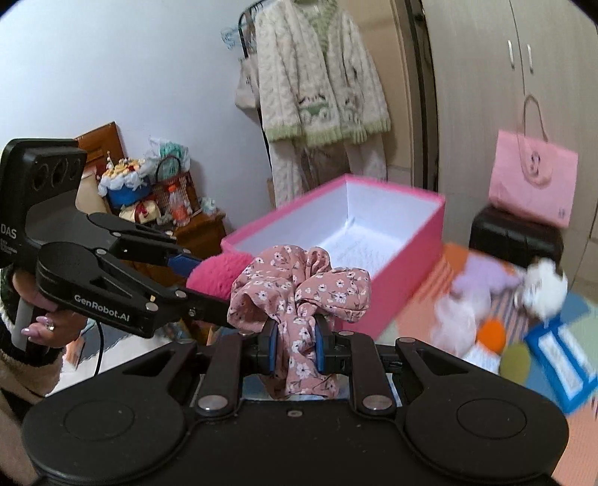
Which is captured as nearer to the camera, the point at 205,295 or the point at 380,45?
the point at 205,295

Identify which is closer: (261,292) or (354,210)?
(261,292)

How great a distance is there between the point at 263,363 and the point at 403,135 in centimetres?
129.3

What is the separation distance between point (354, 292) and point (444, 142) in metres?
1.035

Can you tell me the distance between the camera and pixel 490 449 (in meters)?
0.033

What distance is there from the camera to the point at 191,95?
119.1 centimetres

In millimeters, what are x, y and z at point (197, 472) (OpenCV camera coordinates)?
(-17, 37, 36)

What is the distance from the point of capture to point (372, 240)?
20.06 inches

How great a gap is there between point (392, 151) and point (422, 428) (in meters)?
1.360

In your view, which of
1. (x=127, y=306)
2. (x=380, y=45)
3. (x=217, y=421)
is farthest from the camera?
(x=380, y=45)

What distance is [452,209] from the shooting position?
101.2 cm

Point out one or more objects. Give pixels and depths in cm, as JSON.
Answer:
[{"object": "cream knitted cardigan", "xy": [318, 75], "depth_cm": 85.5}, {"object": "plain white wall", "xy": [112, 56], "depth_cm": 85.8}, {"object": "black case", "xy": [516, 236], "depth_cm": 67.5}]

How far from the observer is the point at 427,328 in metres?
0.328

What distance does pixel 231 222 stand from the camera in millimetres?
1625

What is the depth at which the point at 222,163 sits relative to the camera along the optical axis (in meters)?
1.454

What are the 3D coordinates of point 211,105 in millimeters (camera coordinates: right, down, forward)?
(-438, -821, 1281)

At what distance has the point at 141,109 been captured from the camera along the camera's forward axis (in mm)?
1075

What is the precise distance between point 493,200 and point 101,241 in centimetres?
101.3
